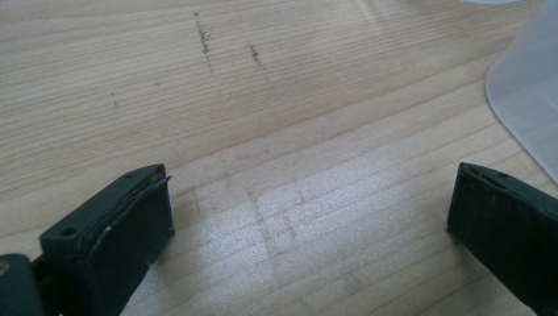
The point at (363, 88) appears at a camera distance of 12.4 centimeters.
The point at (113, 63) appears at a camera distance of 12.9 centimeters.
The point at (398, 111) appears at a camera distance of 11.9 centimeters.
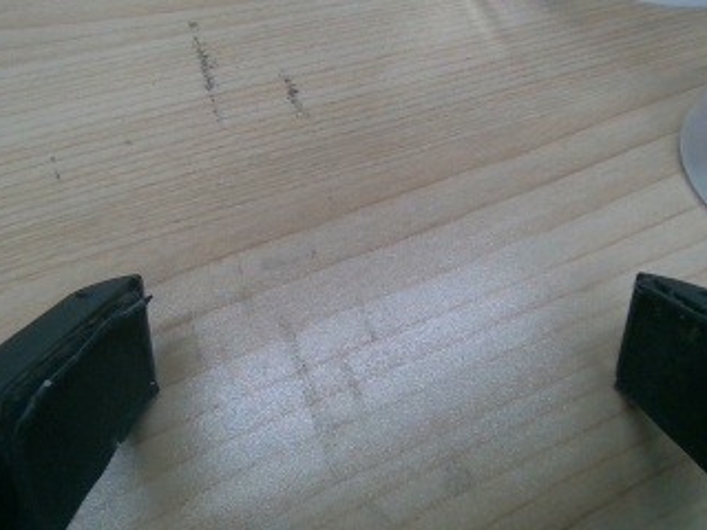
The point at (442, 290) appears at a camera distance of 10.7 centimeters.
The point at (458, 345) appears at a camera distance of 10.2 centimeters.
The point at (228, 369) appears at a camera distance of 9.7 centimeters.
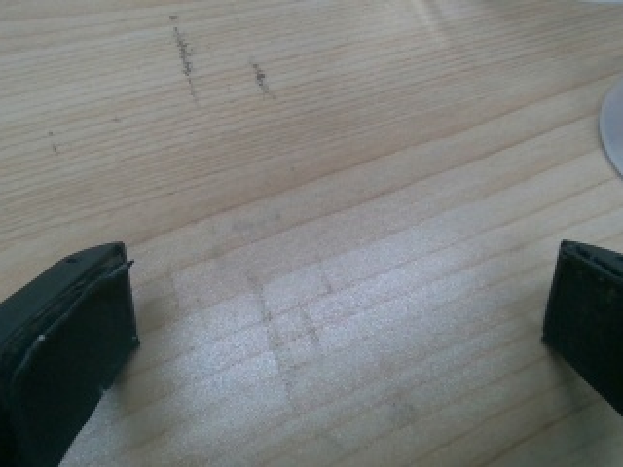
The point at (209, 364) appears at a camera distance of 9.4 centimeters.
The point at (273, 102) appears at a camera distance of 12.8 centimeters.
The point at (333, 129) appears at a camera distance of 12.4 centimeters.
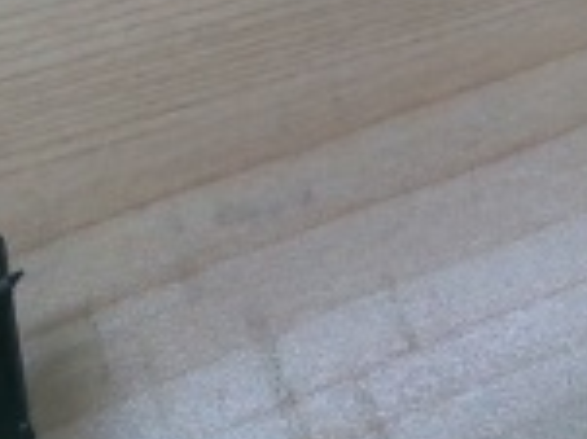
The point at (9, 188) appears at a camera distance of 11.3 centimeters.
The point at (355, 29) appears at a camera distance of 12.2 centimeters.
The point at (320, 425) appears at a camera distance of 9.7 centimeters.
